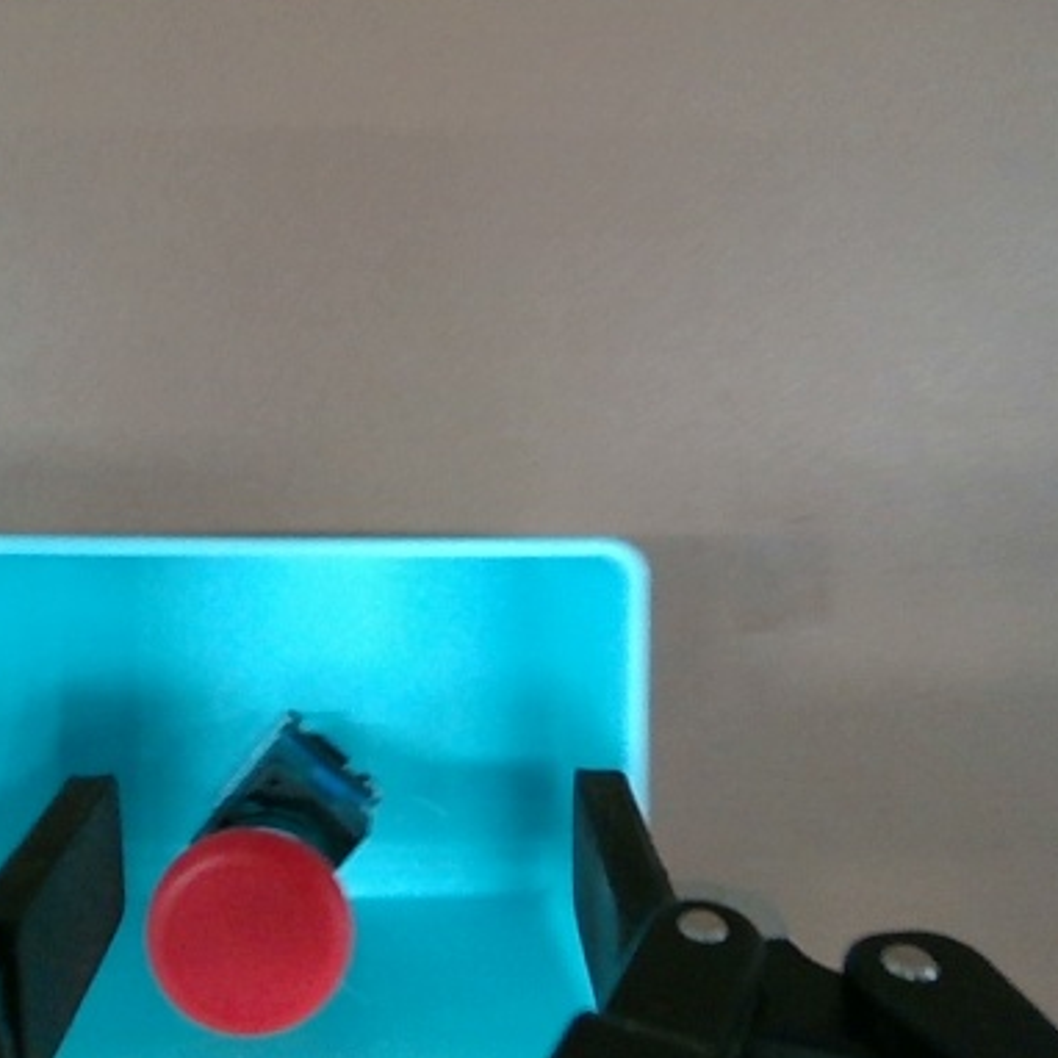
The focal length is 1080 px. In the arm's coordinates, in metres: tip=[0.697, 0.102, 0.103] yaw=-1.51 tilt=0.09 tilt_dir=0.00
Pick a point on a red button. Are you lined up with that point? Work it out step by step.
Red button: pixel (250, 915)
Where the gripper would land: (374, 658)
Gap right in the image ≈ -0.020 m
Gap up in the image ≈ -0.028 m
Image right, in the arm's axes = (cos(yaw), sin(yaw)) = (cos(-1.51), sin(-1.51)) = (0.061, -0.998)
Image up, in the arm's axes = (-sin(yaw), cos(yaw)) = (0.998, 0.061)
Move = gap right × image right + gap up × image up = -0.020 × (0.061, -0.998) + (-0.028) × (0.998, 0.061) = (-0.029, 0.018) m
Target = tip + move = (0.697, 0.102) + (-0.029, 0.018) = (0.668, 0.120) m
Length of the move = √((-0.029)² + 0.018²) = 0.034 m
Lined up (within 0.02 m)? 0.034 ≥ 0.02, so no
